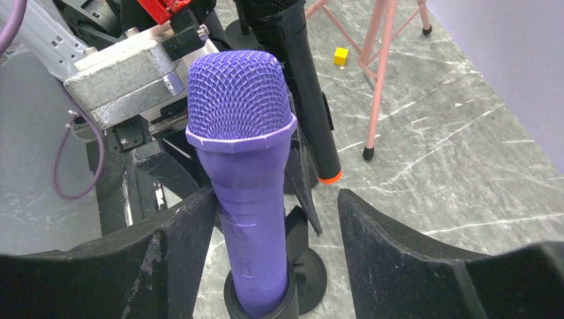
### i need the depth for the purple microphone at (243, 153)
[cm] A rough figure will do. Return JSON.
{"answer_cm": 12}

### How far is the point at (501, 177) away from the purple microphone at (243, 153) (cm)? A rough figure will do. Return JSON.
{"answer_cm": 59}

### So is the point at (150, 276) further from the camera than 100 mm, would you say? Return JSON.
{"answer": false}

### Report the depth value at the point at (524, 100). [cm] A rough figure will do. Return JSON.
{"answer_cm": 56}

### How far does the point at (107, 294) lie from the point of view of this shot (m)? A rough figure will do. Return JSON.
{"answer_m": 0.06}

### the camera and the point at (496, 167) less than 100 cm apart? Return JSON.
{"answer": true}

